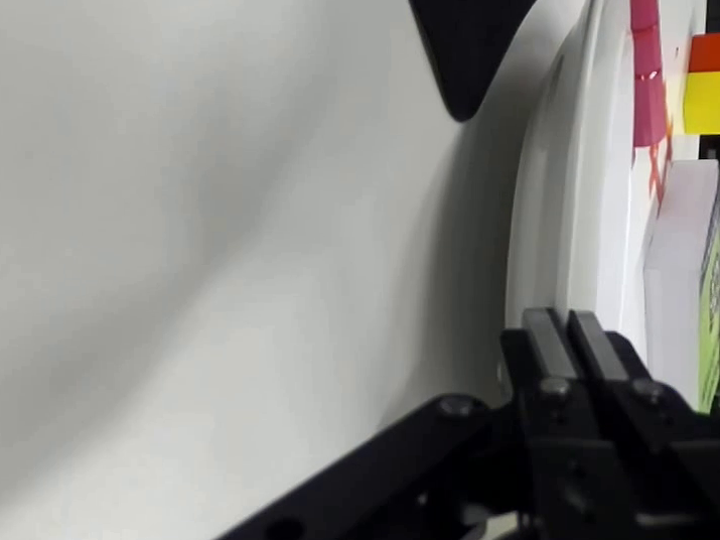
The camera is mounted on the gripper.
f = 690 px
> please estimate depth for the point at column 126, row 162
110mm
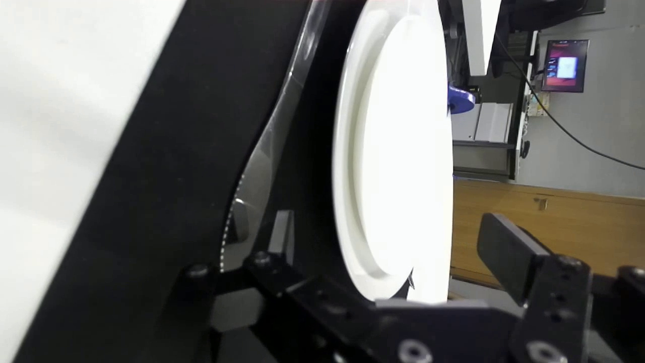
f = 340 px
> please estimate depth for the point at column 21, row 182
86mm
